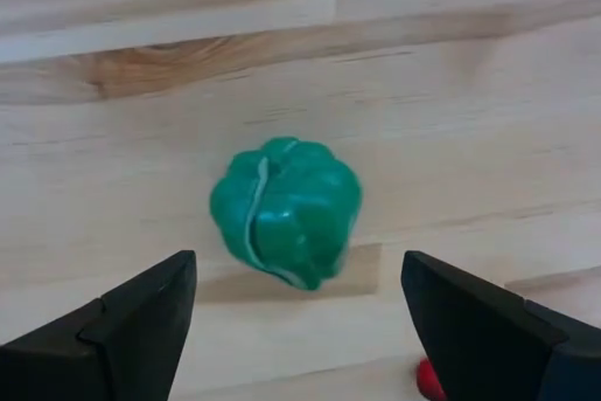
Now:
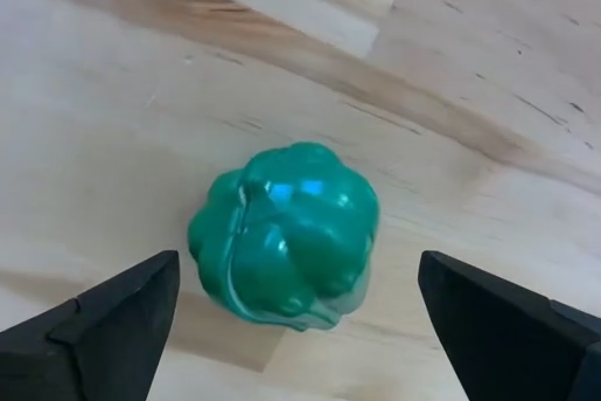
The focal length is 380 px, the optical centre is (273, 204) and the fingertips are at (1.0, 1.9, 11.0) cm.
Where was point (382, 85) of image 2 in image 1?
[360, 33]
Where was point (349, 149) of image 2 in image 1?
[357, 95]
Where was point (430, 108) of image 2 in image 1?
[409, 27]
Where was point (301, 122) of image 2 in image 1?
[310, 93]
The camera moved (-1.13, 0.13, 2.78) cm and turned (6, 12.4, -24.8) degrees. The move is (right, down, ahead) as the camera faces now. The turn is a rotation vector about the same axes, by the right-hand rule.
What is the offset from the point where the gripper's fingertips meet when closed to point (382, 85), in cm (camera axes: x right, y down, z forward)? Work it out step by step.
In image 1: (360, 33)
Lens distortion: small
Without the rotation = (360, 33) rotated by (-6, -12.4, 24.8) degrees = (327, 115)
Shift in x = 327 - 382 = -55 px
Pixels from centre = 327 - 273 = 54 px
Depth = (focal length * move right - pixels from centre * move ahead) / shift = (380 * (-1.13) - 54 * 2.78) / (-55) = (-429.4 - 150.12) / (-55) = -579.52 / (-55) = 10.5 cm
Right of the camera = (x - centre x) * depth / focal length = (382 - 273) * 10.5 / 380 = 3.0 cm
Down from the camera = (y - centre y) * depth / focal length = (85 - 204) * 10.5 / 380 = -3.3 cm
From the fingertips = (right, down, depth) - fingertips = (3.0, -3.3, 10.5) - (1.0, 1.9, 11.0) = (2.0, -5.2, -0.5) cm
If I closed now, would that point be between the fingertips? no
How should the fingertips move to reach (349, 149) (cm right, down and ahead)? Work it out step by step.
In image 1: (357, 95)
Lens distortion: small
Without the rotation = (357, 95) rotated by (-6, -12.4, 24.8) degrees = (302, 164)
Shift in x = 302 - 349 = -47 px
Pixels from centre = 302 - 273 = 29 px
Depth = (focal length * move right - pixels from centre * move ahead) / shift = (380 * (-1.13) - 29 * 2.78) / (-47) = (-429.4 - 80.62) / (-47) = -510.02 / (-47) = 10.9 cm
Right of the camera = (x - centre x) * depth / focal length = (349 - 273) * 10.9 / 380 = 2.2 cm
Down from the camera = (y - centre y) * depth / focal length = (149 - 204) * 10.9 / 380 = -1.6 cm
From the fingertips = (right, down, depth) - fingertips = (2.2, -1.6, 10.9) - (1.0, 1.9, 11.0) = (1.2, -3.5, -0.1) cm
If I closed now, would that point be between the fingertips? no
